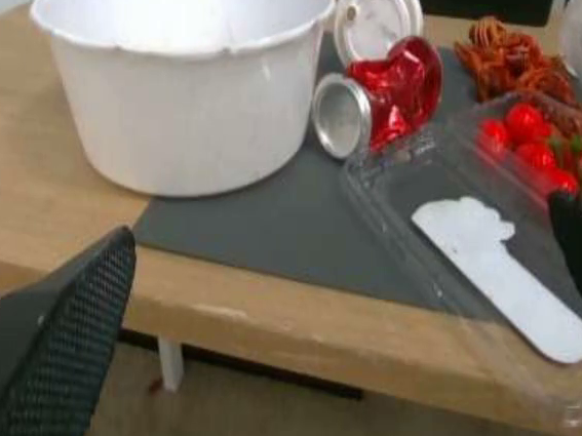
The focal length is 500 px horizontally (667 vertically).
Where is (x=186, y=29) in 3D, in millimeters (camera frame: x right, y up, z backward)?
(-103, 140, -490)

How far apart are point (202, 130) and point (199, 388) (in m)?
0.997

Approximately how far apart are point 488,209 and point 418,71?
0.413 feet

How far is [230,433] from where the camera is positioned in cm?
117.0

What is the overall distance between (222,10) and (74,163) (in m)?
0.184

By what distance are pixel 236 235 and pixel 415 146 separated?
15.2 centimetres

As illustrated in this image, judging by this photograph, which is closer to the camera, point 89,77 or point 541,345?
point 541,345

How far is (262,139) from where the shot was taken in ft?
1.159

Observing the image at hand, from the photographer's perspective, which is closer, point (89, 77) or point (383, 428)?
point (89, 77)

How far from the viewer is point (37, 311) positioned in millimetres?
87

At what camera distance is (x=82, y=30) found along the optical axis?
412 millimetres

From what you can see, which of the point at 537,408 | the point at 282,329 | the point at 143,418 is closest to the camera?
the point at 537,408

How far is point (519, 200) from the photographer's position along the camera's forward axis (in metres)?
0.354

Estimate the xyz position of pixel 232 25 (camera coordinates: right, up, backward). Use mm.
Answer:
(-58, 143, -492)

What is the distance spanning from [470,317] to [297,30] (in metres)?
0.169

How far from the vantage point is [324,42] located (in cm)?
60.7

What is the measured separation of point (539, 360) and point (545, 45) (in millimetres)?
489

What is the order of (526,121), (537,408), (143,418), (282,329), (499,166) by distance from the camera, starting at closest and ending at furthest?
(537,408)
(282,329)
(499,166)
(526,121)
(143,418)

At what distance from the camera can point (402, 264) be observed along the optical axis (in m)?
0.311

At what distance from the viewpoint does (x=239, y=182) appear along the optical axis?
363 mm

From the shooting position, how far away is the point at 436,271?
0.307 m

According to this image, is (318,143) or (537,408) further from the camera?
(318,143)

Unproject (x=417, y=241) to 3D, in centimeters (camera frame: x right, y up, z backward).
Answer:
(8.0, -1.1, -32.1)
